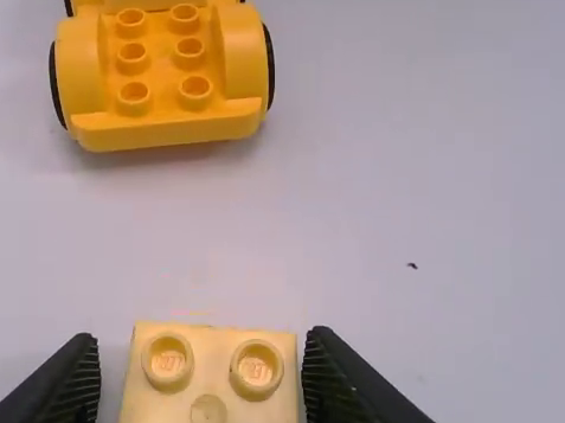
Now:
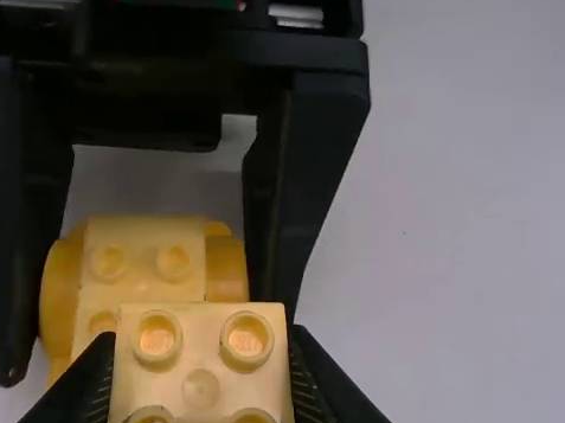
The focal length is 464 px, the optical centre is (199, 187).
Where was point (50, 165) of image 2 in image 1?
moved
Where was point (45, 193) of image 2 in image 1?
moved
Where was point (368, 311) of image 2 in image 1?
[340, 3]
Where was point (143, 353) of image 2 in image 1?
moved
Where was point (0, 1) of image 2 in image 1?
moved
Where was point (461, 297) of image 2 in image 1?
out of view
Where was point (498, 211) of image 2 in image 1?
out of view
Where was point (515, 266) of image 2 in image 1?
out of view
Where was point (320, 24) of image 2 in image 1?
out of view
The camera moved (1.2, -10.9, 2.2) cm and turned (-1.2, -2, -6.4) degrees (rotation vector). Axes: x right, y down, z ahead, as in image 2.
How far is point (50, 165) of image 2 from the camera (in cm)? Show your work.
Same point in image 1: it moved, so can't triangulate
Depth by eye ≈ 12.6 cm
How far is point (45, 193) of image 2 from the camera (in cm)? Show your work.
Same point in image 1: it moved, so can't triangulate
Depth by eye ≈ 12.2 cm
